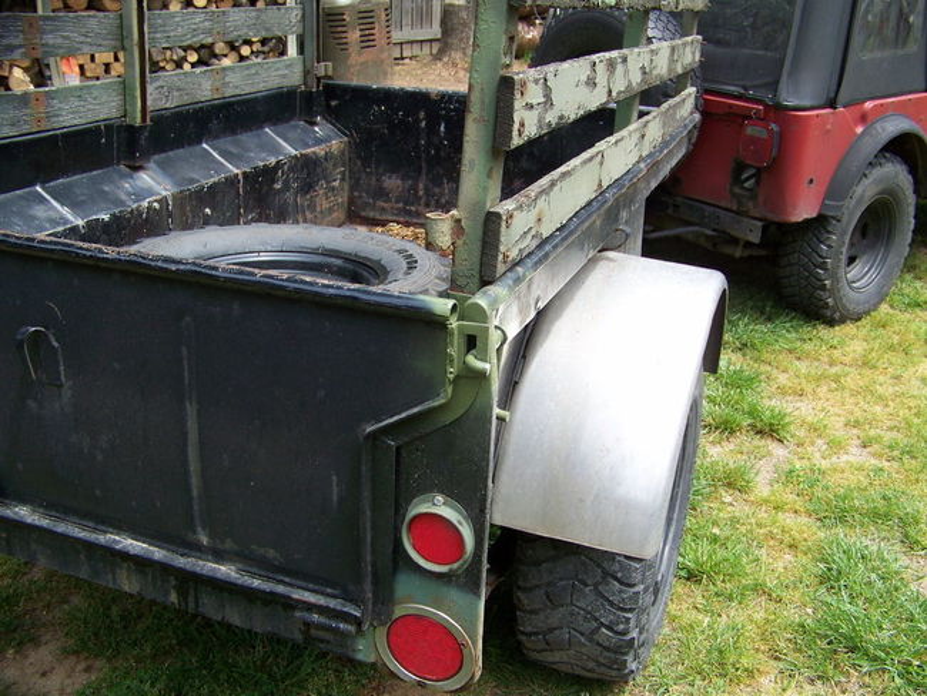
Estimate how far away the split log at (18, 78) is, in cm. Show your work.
Endpoints: (6, 85), (34, 85)
Physical size ≈ 11.8 cm
Size in the image = 34 - 6 = 28 px
Focal length ≈ 990 px
Distance from the camera = focal length * physical size / size in the image = 990 * 11.8 / 28 = 417.2 cm
